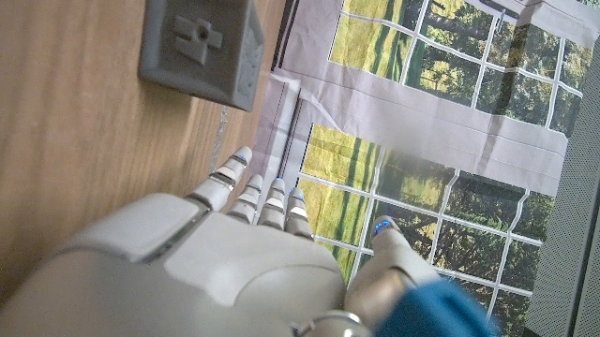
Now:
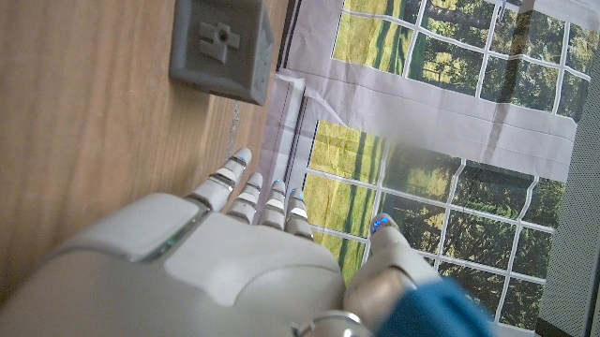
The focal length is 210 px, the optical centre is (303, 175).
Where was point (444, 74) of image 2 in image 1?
[441, 83]
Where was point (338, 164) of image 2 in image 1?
[332, 169]
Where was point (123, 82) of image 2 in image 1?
[72, 84]
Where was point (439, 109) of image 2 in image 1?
[434, 119]
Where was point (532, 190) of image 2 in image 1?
[523, 203]
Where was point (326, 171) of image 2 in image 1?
[319, 176]
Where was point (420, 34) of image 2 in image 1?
[419, 41]
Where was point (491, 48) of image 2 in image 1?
[488, 59]
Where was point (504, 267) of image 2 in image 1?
[493, 278]
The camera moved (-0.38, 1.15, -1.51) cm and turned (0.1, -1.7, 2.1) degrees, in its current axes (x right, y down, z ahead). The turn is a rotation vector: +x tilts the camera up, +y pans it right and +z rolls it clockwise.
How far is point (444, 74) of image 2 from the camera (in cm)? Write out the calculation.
Match in image 1: (441, 83)
Lens distortion: small, but non-square pixels can throw off triangulation
Depth by eye: about 54.0 cm
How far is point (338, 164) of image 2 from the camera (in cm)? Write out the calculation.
Match in image 1: (332, 169)
Lens distortion: small
Without the rotation = (332, 169) rotated by (-0.1, 1.7, -2.1) degrees = (338, 168)
Shift in y = 168 - 164 = 4 px, too small to triangulate
Depth by eye: about 53.9 cm
